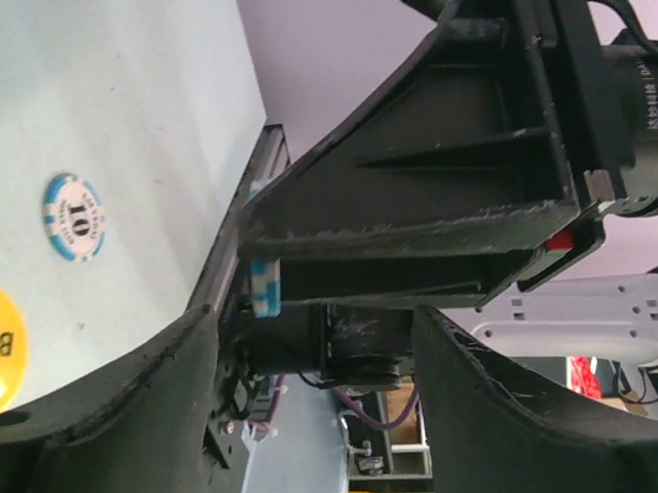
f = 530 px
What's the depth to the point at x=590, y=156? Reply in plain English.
Around 0.141 meters.
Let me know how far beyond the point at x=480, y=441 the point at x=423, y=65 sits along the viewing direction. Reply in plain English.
I'd say 0.065 meters.
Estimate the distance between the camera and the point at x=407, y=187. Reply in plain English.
Looks like 0.139 meters.
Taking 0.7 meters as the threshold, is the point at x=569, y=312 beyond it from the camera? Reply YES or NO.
NO
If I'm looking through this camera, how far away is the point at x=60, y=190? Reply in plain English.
The camera is 0.235 meters from the point at x=60, y=190.
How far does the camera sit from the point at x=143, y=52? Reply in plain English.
The camera is 0.327 meters from the point at x=143, y=52.
